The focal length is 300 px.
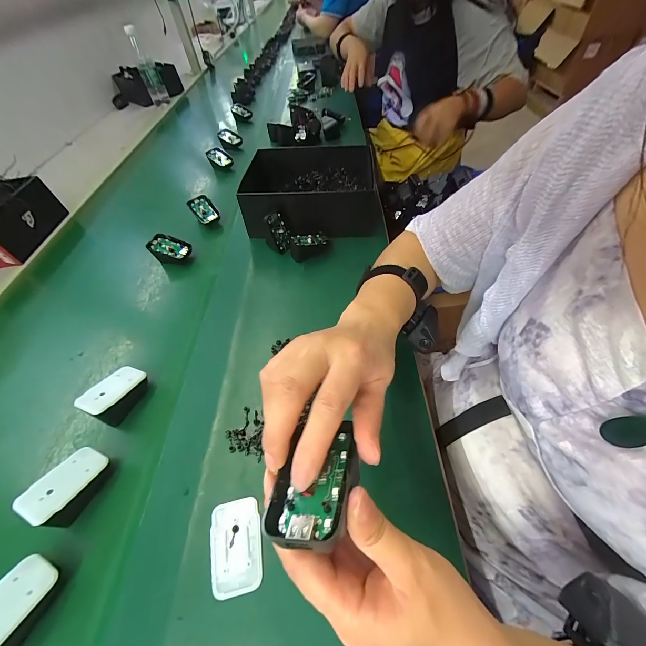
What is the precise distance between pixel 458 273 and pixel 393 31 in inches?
32.90

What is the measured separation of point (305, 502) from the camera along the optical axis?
0.521 ft

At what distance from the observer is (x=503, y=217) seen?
247mm

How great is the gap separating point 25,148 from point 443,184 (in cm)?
114.3

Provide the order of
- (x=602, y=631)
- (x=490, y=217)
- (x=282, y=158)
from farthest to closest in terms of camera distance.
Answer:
(x=282, y=158) > (x=490, y=217) > (x=602, y=631)

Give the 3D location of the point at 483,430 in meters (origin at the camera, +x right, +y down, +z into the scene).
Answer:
(0.170, 0.114, 0.316)

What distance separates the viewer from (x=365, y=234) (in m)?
0.532

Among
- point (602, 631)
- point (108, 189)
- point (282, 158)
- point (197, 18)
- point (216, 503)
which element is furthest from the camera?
point (197, 18)

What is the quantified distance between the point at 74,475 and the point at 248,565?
19.5cm

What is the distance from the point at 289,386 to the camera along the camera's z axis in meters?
0.164

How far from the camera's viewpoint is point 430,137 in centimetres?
64.5

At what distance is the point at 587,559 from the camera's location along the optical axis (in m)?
0.253

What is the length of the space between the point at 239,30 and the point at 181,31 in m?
0.753

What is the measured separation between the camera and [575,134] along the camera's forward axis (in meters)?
0.195

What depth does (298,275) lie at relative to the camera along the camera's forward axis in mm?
496

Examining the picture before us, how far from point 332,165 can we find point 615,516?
629mm

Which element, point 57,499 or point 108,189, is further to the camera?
point 108,189

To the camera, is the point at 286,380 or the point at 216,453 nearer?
the point at 286,380

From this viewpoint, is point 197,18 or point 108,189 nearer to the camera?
point 108,189

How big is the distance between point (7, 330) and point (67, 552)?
0.464m

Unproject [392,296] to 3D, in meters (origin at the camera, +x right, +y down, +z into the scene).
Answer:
(0.065, -0.025, 0.280)

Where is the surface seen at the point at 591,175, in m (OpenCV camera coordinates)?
(0.170, -0.093, 0.188)

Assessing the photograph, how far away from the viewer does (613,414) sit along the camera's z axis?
17.7 centimetres
